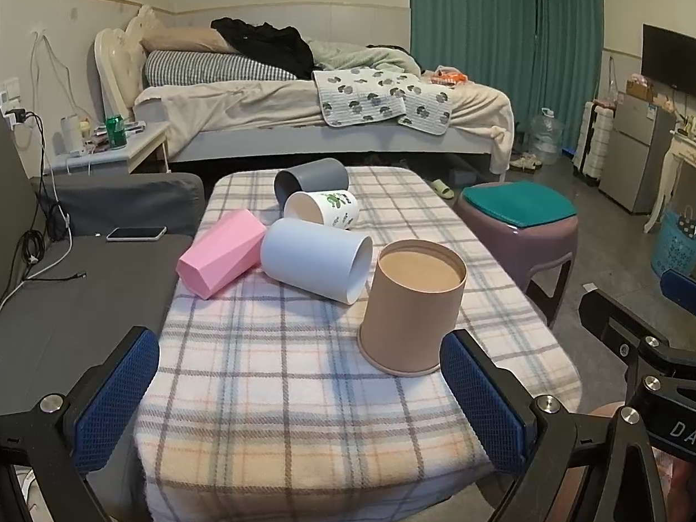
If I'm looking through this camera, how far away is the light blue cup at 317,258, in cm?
32.2
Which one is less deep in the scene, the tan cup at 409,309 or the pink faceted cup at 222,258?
tan cup
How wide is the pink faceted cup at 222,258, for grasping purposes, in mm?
63
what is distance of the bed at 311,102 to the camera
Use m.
1.515
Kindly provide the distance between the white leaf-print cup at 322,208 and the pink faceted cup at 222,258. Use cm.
13.2
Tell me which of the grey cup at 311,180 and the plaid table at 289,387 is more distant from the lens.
grey cup
